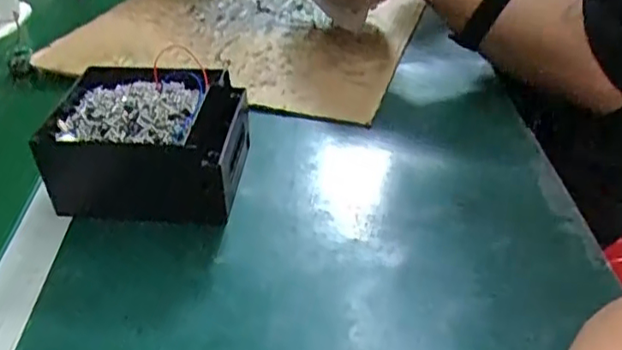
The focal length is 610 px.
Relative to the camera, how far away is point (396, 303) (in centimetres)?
41.3

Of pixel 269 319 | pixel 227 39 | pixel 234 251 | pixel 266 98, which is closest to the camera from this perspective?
pixel 269 319

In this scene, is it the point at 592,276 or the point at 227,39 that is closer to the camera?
the point at 592,276

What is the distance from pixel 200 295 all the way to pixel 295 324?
2.80 inches

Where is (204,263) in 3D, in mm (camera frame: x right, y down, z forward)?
(-77, 64, 444)

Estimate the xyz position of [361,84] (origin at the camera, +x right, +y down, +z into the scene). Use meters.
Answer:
(0.057, -0.102, 0.689)

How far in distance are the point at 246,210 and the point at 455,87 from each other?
311mm

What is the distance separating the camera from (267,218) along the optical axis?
488mm

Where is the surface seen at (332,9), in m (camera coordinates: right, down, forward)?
(0.030, -0.229, 0.850)

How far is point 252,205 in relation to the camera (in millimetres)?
498

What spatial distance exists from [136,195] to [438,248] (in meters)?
0.24

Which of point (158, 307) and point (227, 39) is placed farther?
point (227, 39)

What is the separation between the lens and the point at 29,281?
1.410 feet

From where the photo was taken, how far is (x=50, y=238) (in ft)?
1.54

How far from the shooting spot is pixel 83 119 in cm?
48.6

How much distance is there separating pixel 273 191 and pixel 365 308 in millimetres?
148

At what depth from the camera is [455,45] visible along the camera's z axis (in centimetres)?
72.6

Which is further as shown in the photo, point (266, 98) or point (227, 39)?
point (227, 39)

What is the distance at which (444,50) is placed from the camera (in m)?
0.77

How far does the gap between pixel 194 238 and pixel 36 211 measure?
0.14 m

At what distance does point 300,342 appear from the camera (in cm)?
38.8

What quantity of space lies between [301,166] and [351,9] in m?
0.33

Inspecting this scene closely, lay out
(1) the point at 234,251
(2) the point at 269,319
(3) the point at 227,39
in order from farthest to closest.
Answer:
1. (3) the point at 227,39
2. (1) the point at 234,251
3. (2) the point at 269,319
